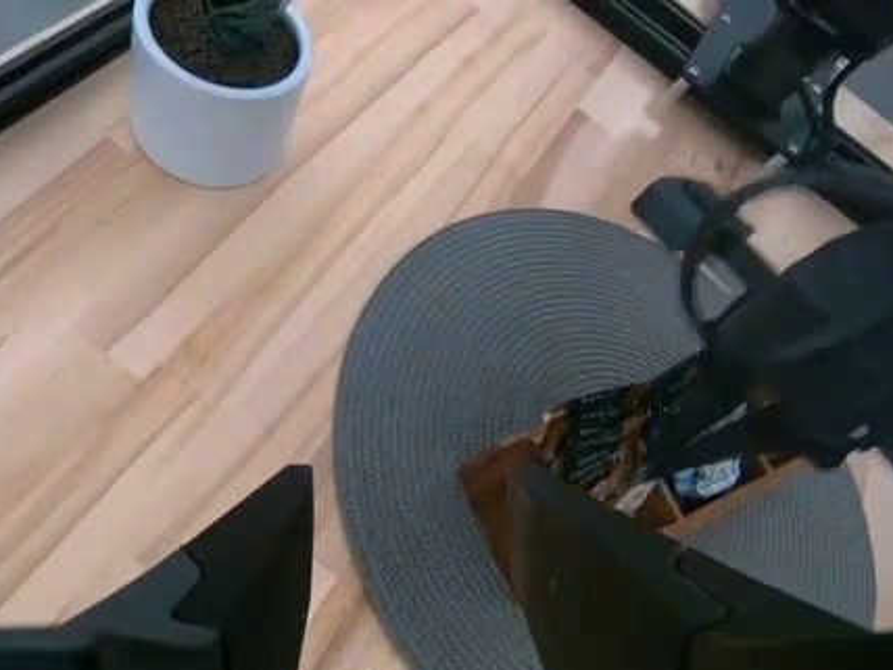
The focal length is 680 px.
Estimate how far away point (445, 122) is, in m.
0.487
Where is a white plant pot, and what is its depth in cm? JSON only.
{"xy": [209, 128], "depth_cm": 35.8}
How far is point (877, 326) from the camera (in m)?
0.206
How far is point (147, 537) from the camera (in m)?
0.312
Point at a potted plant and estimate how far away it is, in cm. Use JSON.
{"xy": [224, 51], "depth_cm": 35.1}
